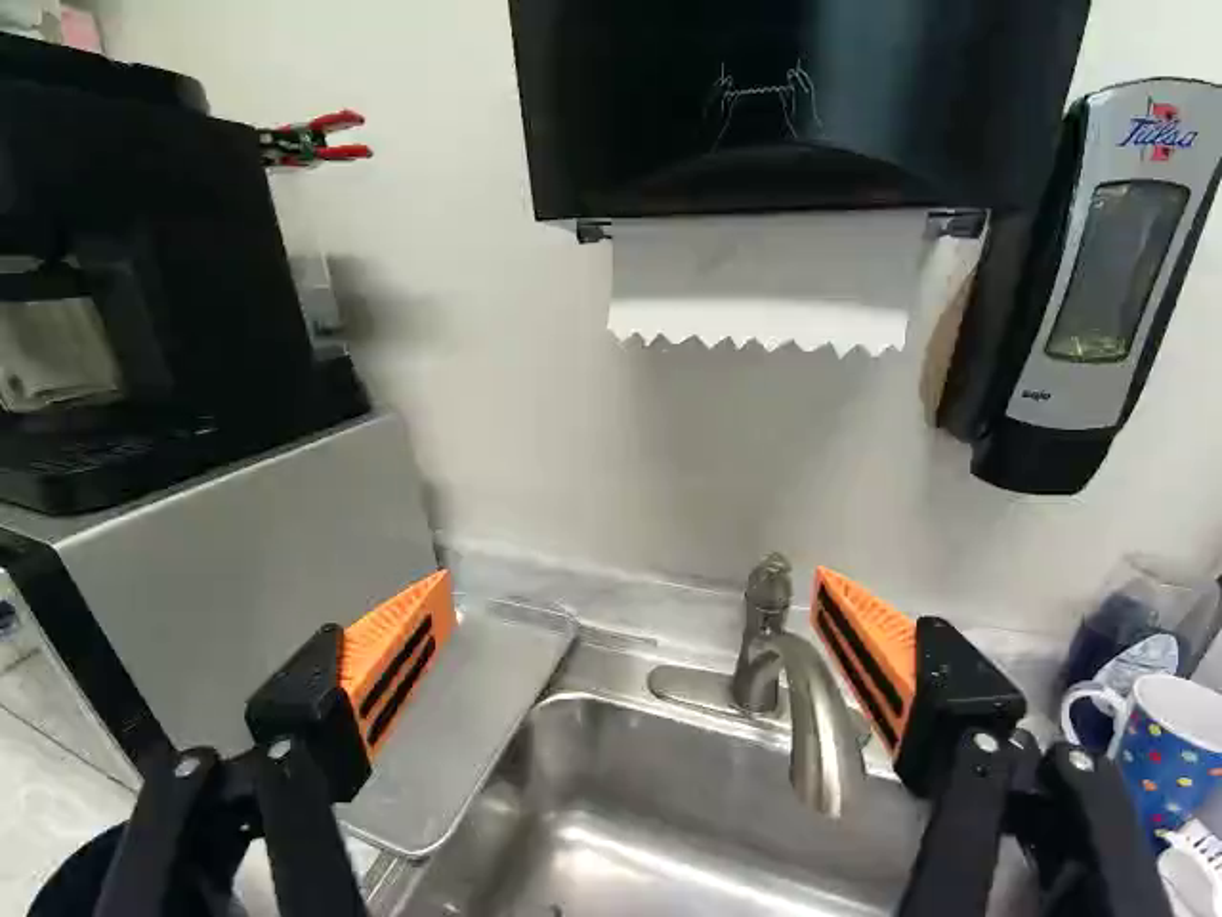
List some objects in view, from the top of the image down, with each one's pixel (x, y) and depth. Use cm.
black paper towel dispenser: [632, 107]; 25.8 cm
red clamp: [298, 146]; 43.7 cm
metal tray: [501, 656]; 61.9 cm
metal faucet: [825, 759]; 29.9 cm
stainless steel sink: [610, 799]; 59.7 cm

